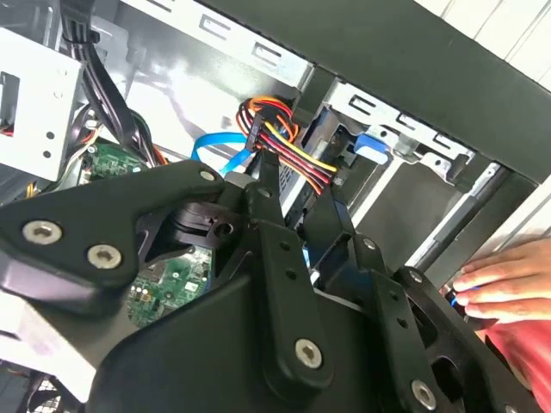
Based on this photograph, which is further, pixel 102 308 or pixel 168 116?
pixel 168 116

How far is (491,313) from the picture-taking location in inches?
15.47

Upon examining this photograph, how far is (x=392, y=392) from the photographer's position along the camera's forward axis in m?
0.065

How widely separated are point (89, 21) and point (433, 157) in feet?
0.593

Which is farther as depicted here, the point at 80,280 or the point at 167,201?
the point at 167,201

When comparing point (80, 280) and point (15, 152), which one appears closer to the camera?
point (80, 280)

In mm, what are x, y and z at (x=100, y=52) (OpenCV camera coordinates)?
(-118, -104, 230)

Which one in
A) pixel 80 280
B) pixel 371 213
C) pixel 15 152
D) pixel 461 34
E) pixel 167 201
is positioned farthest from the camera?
pixel 371 213

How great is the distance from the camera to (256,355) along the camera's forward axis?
65 mm

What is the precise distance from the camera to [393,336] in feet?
0.253

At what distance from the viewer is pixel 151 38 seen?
0.920 ft

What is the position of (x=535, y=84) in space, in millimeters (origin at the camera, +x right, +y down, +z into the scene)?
(113, -52, 146)

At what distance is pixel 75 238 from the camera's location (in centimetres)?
6.5

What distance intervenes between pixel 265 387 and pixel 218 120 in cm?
28.7

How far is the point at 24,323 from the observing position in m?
0.063

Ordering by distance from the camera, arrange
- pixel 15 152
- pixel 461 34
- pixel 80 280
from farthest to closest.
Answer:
pixel 15 152, pixel 461 34, pixel 80 280

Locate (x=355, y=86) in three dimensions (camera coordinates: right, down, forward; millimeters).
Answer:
(35, -51, 145)

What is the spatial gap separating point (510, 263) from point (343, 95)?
360 millimetres

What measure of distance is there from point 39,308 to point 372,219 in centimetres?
26.4

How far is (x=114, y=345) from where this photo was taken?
0.062 metres

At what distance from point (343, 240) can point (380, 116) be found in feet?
0.214

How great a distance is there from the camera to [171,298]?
40.7 cm

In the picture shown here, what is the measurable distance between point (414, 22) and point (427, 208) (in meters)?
0.120
